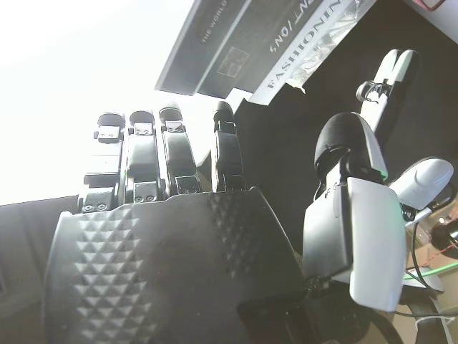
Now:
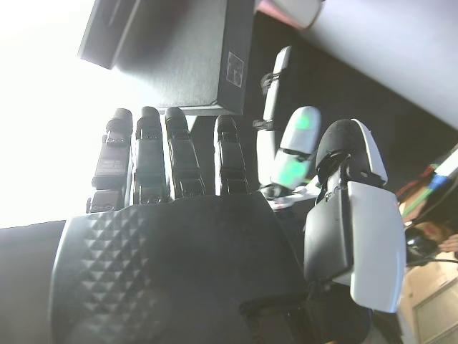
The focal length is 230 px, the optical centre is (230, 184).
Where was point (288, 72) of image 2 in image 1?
[405, 85]
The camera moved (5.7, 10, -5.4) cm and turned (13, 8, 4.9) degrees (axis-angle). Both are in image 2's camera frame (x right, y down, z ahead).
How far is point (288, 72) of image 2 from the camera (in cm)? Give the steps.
Match in image 1: (405, 85)
Lens distortion: too large to triangulate
Depth by eye ≈ 32.0 cm
